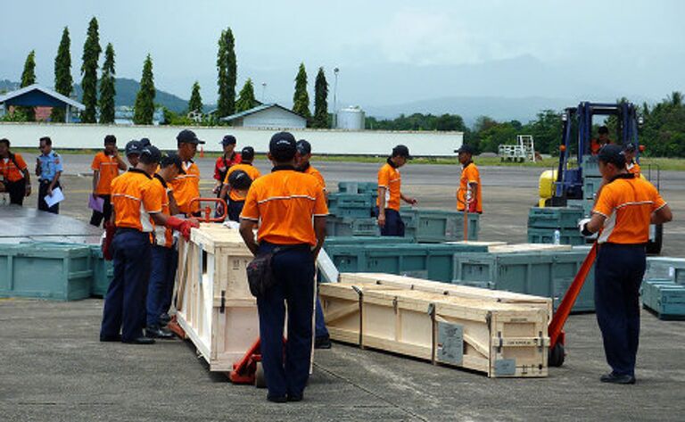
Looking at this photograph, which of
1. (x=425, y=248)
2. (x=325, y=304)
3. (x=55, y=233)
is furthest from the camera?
(x=55, y=233)

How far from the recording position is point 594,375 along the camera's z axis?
10297 mm

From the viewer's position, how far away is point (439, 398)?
9.03 m

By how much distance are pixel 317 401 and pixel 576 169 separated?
1752 cm

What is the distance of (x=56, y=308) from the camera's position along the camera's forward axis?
13625 mm

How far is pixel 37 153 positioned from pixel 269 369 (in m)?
63.1

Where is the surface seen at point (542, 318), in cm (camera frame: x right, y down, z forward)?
(172, 92, 1026)

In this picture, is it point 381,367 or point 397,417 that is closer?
point 397,417

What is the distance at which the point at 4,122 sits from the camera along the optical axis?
77.2m

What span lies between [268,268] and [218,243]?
98cm

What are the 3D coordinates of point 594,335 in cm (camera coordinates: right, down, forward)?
(271, 133, 1284)

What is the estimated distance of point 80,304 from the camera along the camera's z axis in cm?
1400

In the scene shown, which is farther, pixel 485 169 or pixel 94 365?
pixel 485 169

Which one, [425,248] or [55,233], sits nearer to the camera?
[425,248]

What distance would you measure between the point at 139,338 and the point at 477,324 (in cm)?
329

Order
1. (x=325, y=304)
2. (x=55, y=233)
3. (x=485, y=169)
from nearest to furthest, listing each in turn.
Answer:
(x=325, y=304)
(x=55, y=233)
(x=485, y=169)

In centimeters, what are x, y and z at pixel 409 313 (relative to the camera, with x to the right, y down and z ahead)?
(61, 93, 1086)

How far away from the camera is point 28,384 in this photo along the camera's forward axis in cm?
912

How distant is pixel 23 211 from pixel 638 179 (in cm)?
1437

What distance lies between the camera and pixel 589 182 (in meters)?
23.4

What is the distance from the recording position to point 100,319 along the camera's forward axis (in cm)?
1283

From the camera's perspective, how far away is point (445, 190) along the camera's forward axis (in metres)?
45.0

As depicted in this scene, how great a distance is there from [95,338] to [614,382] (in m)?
4.94
